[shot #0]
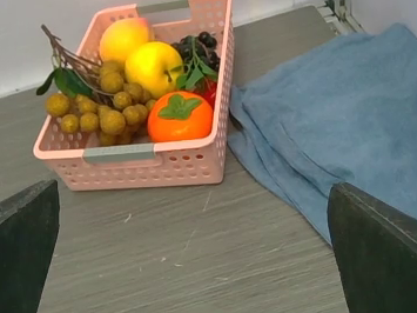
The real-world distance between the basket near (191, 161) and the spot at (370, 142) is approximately 18.6 centimetres.
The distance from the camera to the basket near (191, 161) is 49.1 centimetres.
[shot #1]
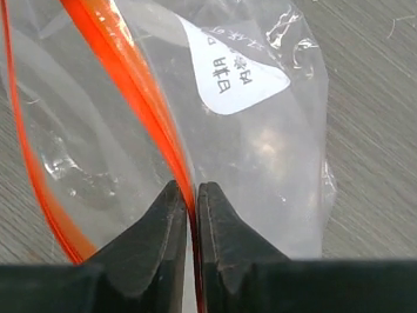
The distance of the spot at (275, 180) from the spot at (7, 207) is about 18.3 centimetres.
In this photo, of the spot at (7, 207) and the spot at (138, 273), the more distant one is the spot at (7, 207).
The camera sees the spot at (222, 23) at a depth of 38.5 centimetres.
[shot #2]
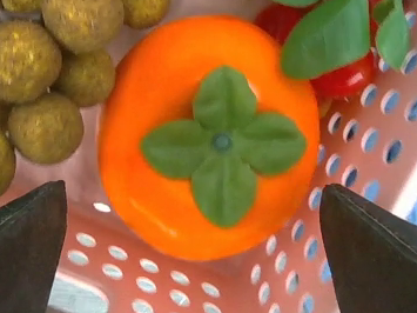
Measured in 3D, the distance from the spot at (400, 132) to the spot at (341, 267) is 4.9 centimetres.
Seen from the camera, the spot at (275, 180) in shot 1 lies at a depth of 34.3 centimetres.
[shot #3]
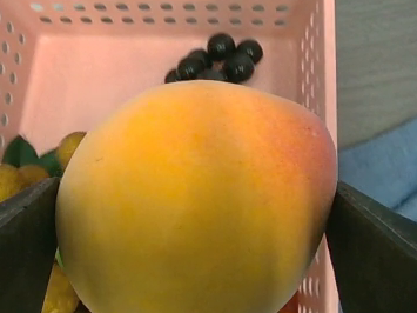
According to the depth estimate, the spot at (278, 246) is 11.5 centimetres from the camera.
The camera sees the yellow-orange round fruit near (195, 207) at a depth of 11.0 centimetres.
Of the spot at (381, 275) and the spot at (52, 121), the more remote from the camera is the spot at (52, 121).
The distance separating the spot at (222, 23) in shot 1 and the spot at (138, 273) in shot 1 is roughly 33.6 centimetres.
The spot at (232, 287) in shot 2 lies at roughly 20.2 centimetres from the camera.
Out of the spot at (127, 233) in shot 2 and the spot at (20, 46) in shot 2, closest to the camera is the spot at (20, 46) in shot 2.
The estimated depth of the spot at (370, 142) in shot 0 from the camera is 47.3 centimetres.
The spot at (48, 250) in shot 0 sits 14.1 centimetres from the camera.
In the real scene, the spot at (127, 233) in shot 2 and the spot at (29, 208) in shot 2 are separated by 9.2 centimetres, point to point.
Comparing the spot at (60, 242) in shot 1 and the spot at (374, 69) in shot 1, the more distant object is the spot at (374, 69) in shot 1.
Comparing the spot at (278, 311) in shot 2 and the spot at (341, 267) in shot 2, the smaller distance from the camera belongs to the spot at (341, 267) in shot 2.
